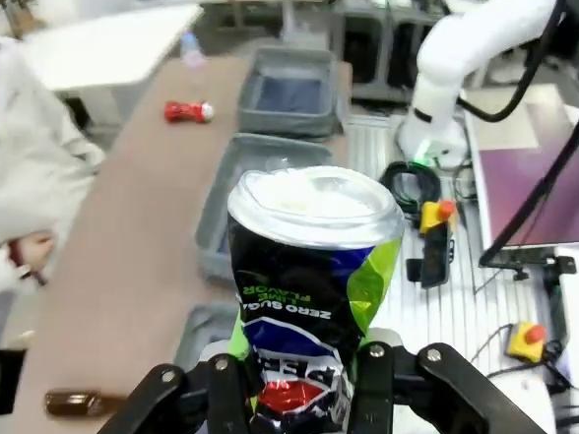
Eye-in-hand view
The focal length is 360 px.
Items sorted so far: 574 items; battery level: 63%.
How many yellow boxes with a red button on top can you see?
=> I can see two yellow boxes with red buttons.
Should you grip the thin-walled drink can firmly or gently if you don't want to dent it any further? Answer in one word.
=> Gently
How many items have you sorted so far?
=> 574 items
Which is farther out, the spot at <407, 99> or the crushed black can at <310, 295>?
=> The spot at <407, 99>
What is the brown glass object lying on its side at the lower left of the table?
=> A brown glass bottle
